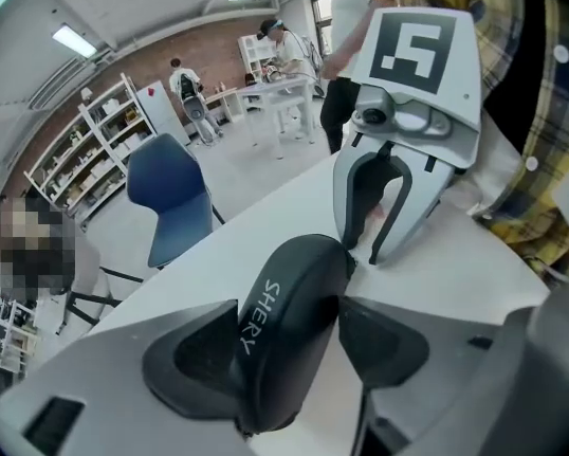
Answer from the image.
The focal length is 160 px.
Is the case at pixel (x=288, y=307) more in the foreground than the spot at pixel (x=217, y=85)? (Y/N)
Y
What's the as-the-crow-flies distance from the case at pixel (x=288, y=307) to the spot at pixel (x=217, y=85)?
Best guess: 447.2cm.
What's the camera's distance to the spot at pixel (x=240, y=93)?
Roughly 148.4cm.
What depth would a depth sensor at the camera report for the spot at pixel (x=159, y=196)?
Depth: 79.2cm.
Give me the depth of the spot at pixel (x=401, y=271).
Maybe 14.5cm.
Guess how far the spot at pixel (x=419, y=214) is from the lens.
Approximately 10.0cm.
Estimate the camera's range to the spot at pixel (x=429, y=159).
Maybe 8.7cm.
